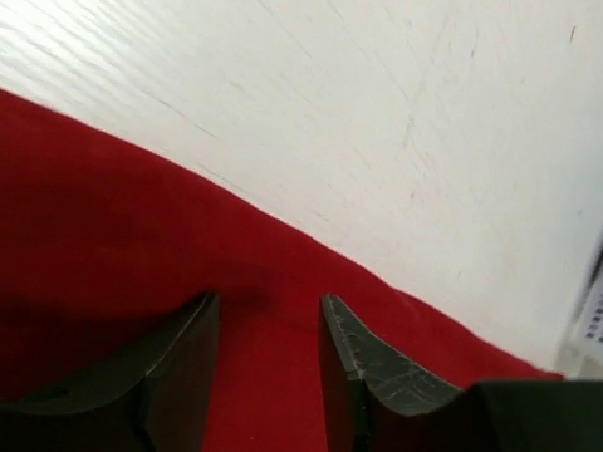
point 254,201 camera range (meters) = 0.156
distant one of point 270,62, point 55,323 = point 270,62
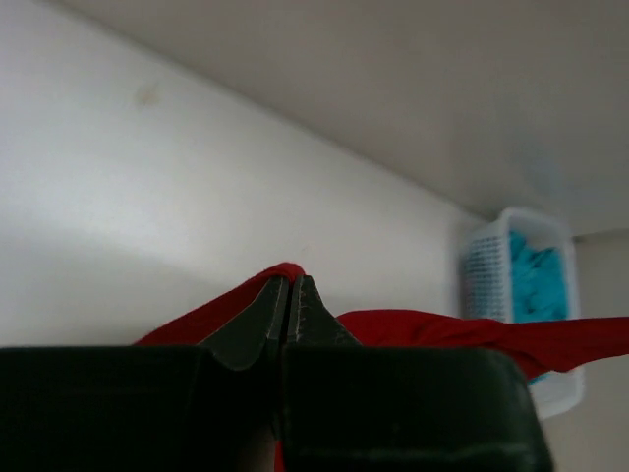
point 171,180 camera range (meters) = 0.425
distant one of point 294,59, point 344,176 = point 344,176
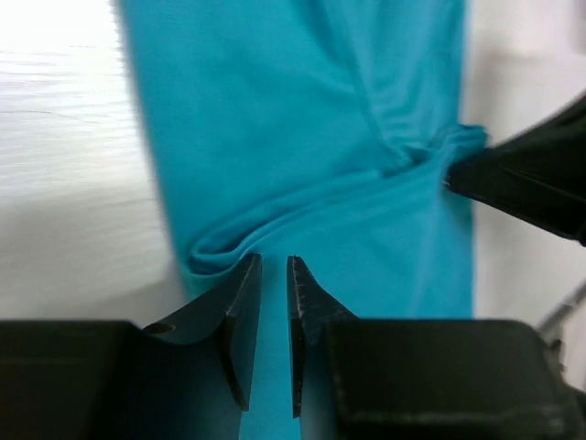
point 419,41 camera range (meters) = 0.213
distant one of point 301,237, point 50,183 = point 301,237
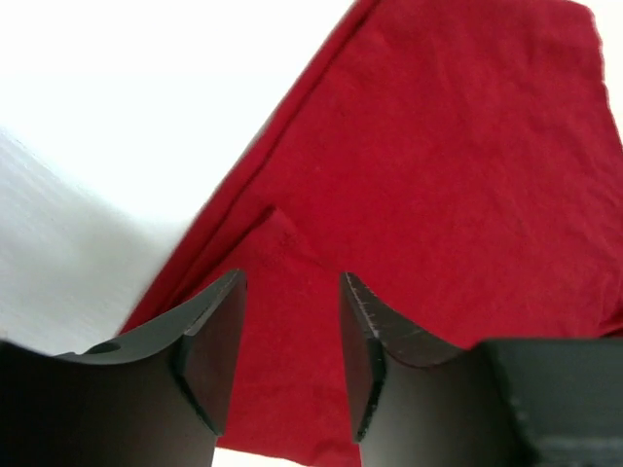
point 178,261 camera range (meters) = 0.177
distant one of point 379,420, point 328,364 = point 328,364
